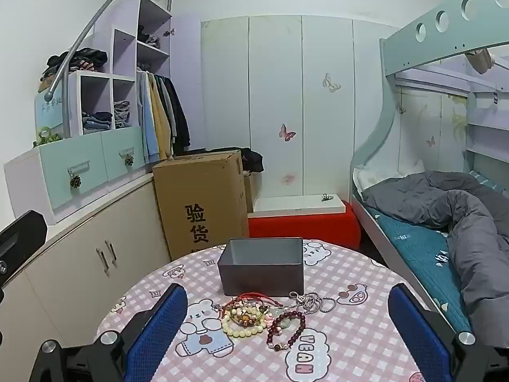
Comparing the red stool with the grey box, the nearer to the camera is the grey box.
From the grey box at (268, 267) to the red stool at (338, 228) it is 1.36 m.
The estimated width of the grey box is 0.14 m.
